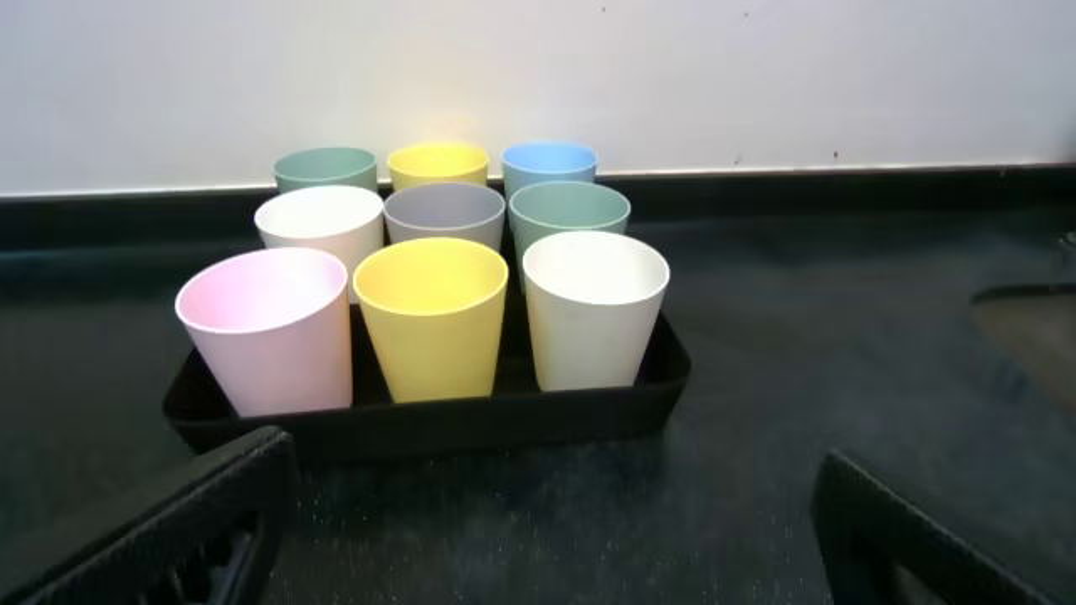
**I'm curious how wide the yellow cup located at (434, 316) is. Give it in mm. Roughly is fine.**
70 mm

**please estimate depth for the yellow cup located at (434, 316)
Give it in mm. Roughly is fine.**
255 mm

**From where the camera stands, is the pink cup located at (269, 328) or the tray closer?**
The pink cup

